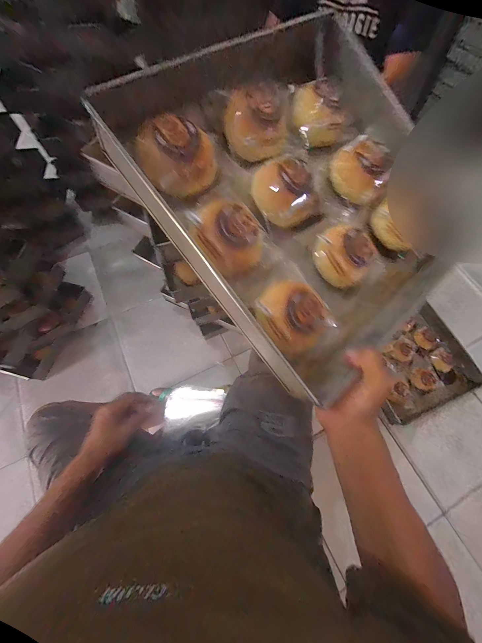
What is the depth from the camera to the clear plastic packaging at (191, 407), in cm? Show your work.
Edge pixels: (152, 395), (224, 389)
True span across the line of sight ≈ 17.3 cm
Span in the image = √((224 - 152)² + (395 - 389)²) = 72 px
Focal length ≈ 250 px
Distance = focal length × true span / span in the image = 250 × 17.3 / 72 = 60.1 cm
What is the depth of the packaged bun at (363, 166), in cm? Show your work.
Edge pixels: (377, 141), (339, 197)
True span across the line of sight ≈ 10.6 cm
Span in the image = √((377 - 339)² + (197 - 141)²) = 68 px
Distance = focal length × true span / span in the image = 250 × 10.6 / 68 = 39.0 cm
